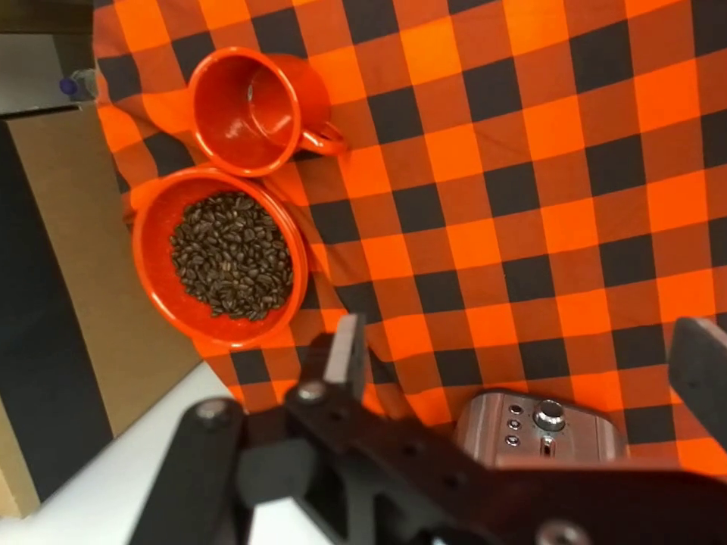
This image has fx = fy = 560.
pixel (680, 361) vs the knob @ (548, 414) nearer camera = pixel (680, 361)
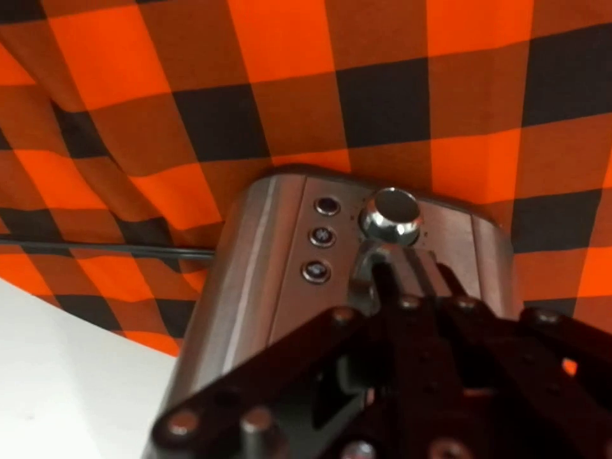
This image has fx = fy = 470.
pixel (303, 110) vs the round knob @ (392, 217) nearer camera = the round knob @ (392, 217)
